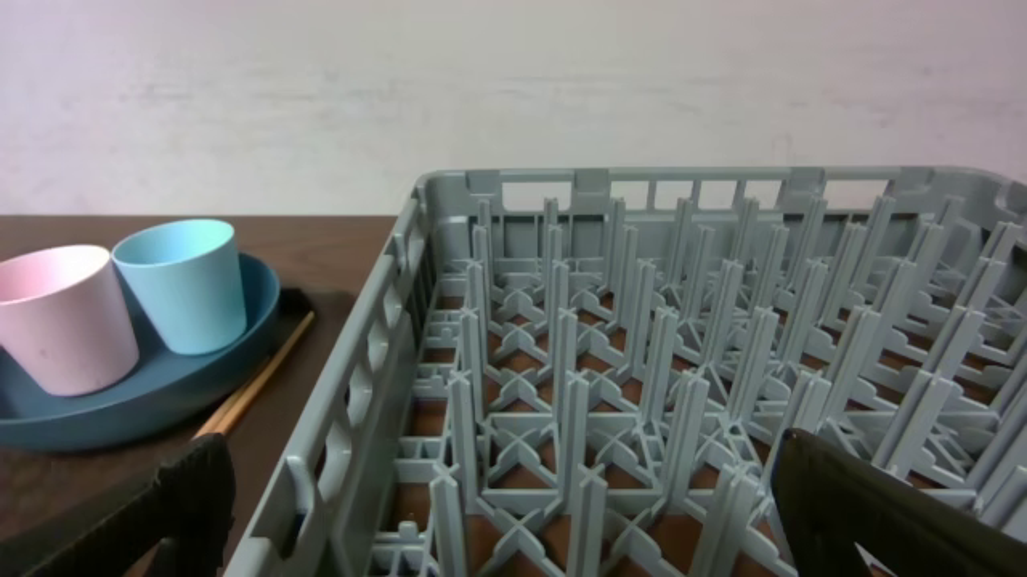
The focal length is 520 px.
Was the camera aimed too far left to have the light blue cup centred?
no
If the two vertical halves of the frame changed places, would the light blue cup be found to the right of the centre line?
yes
